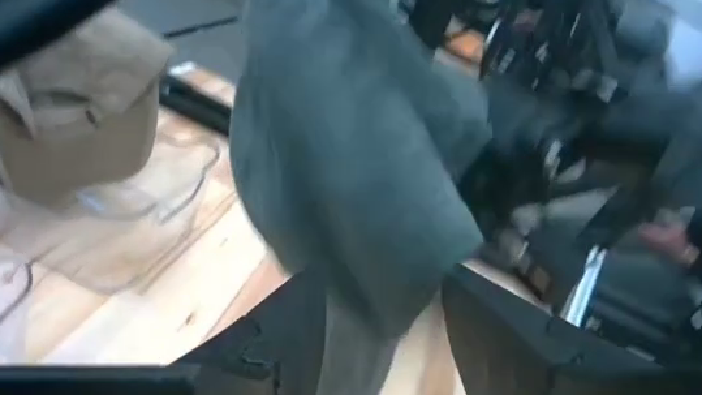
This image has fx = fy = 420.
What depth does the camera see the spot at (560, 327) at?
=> About 0.070 meters
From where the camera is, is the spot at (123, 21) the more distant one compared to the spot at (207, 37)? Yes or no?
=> No
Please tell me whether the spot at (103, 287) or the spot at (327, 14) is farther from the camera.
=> The spot at (103, 287)
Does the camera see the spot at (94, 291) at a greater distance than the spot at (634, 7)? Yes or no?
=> Yes
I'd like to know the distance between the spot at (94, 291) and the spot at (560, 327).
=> About 0.433 meters
